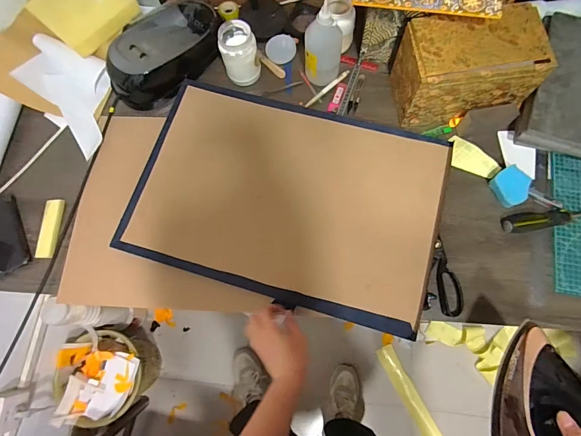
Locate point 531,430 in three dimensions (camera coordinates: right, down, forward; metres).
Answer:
(0.316, 0.278, 0.478)

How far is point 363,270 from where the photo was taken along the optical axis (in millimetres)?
665

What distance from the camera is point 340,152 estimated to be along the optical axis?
70.5 cm

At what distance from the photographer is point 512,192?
684mm

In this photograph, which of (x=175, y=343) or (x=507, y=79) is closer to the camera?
(x=507, y=79)

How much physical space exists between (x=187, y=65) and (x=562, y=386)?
864mm

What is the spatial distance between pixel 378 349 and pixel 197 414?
0.687 meters

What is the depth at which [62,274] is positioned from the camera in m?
0.717

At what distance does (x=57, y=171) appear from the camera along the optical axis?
770 millimetres

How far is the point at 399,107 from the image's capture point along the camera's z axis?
75.8cm

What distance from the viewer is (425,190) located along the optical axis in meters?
0.687

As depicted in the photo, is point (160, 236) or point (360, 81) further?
point (360, 81)

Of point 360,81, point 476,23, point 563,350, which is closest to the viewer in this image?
point 476,23

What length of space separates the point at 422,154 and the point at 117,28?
2.422ft

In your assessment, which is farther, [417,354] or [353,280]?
[417,354]

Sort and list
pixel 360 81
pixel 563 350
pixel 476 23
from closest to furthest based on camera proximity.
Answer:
pixel 476 23 → pixel 360 81 → pixel 563 350

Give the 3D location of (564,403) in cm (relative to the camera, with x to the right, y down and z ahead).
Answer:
(34.2, 22.9, 45.2)

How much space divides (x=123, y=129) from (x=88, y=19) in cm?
26.6

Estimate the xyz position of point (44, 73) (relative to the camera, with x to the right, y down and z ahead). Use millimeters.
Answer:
(-566, -333, 816)

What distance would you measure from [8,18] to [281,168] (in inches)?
28.77

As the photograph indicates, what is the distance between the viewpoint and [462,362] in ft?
4.216

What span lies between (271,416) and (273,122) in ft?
1.735

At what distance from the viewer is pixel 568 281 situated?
2.209 feet
